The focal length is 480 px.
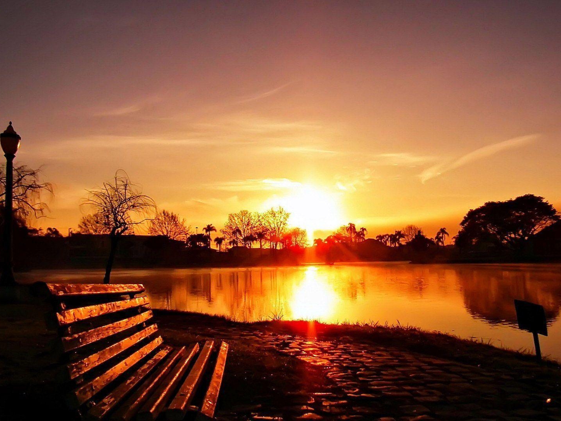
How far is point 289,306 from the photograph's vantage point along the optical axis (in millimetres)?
21648

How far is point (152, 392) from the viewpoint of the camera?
14.9 ft

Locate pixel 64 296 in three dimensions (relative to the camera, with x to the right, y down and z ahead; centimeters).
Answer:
(-168, 67, 387)

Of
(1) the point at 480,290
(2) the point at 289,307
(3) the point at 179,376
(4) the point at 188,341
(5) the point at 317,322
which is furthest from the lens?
(1) the point at 480,290

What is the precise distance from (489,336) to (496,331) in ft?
3.14

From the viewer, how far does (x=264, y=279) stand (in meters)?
45.4

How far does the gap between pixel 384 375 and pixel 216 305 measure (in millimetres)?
16241

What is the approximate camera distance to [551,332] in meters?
13.7

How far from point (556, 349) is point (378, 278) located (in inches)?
1287

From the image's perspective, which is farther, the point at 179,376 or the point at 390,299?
the point at 390,299

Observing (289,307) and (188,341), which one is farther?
(289,307)

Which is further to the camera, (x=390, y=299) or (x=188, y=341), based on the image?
(x=390, y=299)

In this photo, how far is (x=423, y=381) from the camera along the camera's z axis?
263 inches

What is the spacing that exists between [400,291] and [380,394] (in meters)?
23.0

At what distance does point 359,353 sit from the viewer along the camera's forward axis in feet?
29.2

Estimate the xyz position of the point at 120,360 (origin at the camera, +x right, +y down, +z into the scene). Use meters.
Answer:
(-1.69, 1.60, 5.26)

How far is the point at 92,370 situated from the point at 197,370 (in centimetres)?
162

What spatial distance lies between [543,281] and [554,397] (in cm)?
3321

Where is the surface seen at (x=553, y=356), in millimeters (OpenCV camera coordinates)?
(5923, 3170, 10211)

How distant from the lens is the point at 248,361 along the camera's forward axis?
25.3ft

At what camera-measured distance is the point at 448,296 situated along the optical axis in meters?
24.4

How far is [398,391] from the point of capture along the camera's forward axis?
618 centimetres

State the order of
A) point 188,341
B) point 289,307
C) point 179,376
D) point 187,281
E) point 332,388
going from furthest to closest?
point 187,281
point 289,307
point 188,341
point 332,388
point 179,376
